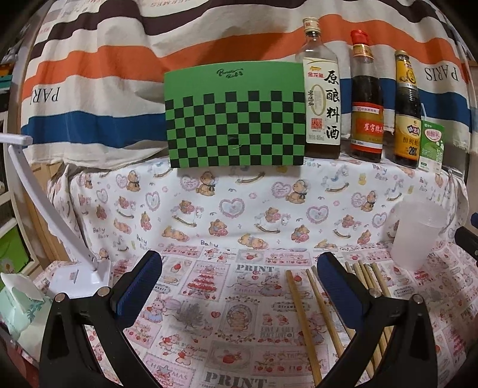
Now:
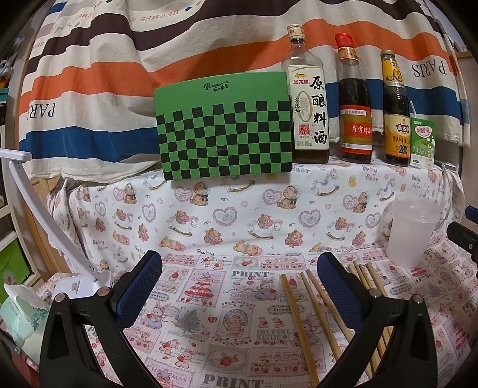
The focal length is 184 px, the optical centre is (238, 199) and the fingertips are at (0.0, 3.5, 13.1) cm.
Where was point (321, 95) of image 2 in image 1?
[335, 90]
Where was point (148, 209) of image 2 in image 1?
[152, 197]
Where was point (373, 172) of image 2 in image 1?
[383, 172]
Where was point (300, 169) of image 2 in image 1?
[311, 163]
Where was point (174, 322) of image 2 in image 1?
[175, 316]
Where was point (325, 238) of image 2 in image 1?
[331, 235]
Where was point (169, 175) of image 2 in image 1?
[175, 162]
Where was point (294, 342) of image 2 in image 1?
[298, 341]
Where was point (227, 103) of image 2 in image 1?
[240, 91]
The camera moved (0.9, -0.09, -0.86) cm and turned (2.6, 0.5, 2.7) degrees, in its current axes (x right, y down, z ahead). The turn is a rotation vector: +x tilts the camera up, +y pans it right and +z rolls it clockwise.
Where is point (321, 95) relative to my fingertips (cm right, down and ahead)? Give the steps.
In image 1: (335, 90)
Lens distortion: too large to triangulate
Depth by eye ≈ 23.3 cm
Right of the camera ≈ 13.1 cm
Down from the camera ≈ -16.2 cm
Offset = (right, down, depth) - fingertips = (13.1, -16.2, 23.3) - (0.0, 3.5, 13.1) = (13.1, -19.7, 10.2) cm
Is that point where the fingertips would close? no
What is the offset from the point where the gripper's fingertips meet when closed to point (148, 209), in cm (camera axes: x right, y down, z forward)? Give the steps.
In image 1: (152, 197)
Lens distortion: small
Corrected for the turn = (152, 197) rotated by (-2.6, -0.5, -2.7) degrees = (150, 209)
Disparity in x = 150 - 148 = 2 px, too small to triangulate
Depth by eye ≈ 28.3 cm
Right of the camera ≈ -15.0 cm
Down from the camera ≈ 1.7 cm
Offset = (right, down, depth) - fingertips = (-15.0, 1.7, 28.3) - (0.0, 3.5, 13.1) = (-15.0, -1.8, 15.2) cm
Is that point where the fingertips would close? no
